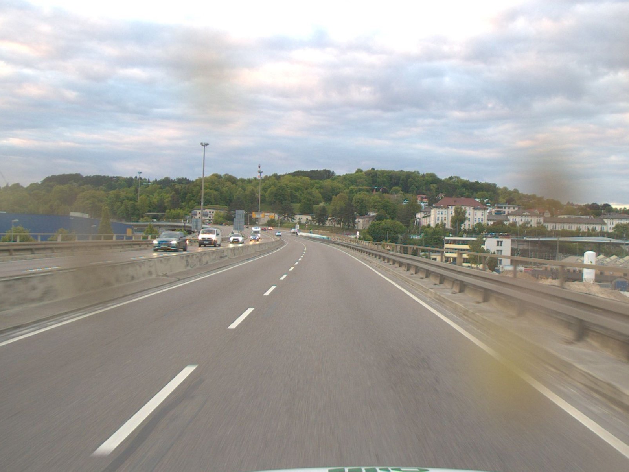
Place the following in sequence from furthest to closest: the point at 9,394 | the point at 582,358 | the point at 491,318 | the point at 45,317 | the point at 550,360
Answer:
the point at 45,317 → the point at 491,318 → the point at 550,360 → the point at 582,358 → the point at 9,394

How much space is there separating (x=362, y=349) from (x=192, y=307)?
5933mm

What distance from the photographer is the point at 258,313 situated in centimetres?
1241

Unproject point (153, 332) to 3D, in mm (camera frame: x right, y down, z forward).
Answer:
(-2514, 1431, 10059)

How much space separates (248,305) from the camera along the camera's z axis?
13.8 metres

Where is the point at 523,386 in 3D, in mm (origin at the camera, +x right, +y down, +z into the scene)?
(2126, 1460, 6379)

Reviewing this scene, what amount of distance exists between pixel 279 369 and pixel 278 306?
622cm

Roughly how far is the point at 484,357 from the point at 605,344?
4.76 feet

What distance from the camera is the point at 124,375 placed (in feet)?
22.8

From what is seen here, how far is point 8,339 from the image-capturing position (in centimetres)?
931

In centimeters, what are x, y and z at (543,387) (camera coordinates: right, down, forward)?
(235, 148, 641)

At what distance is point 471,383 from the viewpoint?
6.54m

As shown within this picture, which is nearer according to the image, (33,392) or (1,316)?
(33,392)

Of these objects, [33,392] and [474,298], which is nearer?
[33,392]

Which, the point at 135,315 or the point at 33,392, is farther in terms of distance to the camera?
the point at 135,315

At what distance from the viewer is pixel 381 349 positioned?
27.8ft

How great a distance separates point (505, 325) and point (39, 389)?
6.43 metres

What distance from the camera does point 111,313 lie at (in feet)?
40.2

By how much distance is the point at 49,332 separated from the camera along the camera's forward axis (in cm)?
986

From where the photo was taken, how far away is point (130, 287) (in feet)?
56.1

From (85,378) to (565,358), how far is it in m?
5.27

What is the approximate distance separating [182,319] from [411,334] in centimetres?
423

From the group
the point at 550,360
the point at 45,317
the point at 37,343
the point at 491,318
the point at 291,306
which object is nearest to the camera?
the point at 550,360
